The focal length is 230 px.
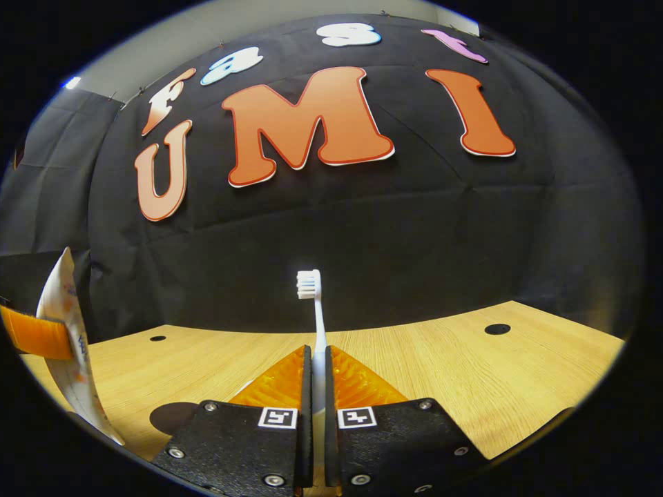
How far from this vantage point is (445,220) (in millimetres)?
388

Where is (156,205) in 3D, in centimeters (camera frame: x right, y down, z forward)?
(-48.0, -14.2, 46.1)

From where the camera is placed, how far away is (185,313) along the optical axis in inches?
19.71

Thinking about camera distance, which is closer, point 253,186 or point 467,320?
point 467,320

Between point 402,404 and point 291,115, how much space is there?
1.708ft

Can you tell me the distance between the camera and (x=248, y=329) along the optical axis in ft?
1.550

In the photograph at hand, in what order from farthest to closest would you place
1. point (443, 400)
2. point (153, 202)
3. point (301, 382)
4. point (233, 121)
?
point (153, 202) > point (233, 121) > point (443, 400) > point (301, 382)

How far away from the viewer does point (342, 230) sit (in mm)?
417

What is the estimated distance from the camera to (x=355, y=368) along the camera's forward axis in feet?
0.368

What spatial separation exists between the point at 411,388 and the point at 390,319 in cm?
23.6

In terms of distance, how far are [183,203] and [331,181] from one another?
0.372m

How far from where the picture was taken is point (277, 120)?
0.393 m

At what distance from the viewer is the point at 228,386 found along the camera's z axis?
217mm

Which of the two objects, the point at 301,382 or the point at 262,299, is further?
the point at 262,299

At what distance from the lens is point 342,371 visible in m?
0.108

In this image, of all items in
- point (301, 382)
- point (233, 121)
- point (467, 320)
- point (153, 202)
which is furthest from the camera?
point (153, 202)

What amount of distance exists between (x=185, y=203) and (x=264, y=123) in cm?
28.9

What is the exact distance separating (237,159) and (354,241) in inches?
12.71

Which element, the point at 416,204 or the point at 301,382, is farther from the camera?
the point at 416,204

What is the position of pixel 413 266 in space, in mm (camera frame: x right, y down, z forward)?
(159, 39, 407)

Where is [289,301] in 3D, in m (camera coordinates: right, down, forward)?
(-0.087, 0.128, 0.450)

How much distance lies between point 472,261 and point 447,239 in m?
0.078

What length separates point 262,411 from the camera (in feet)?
0.195
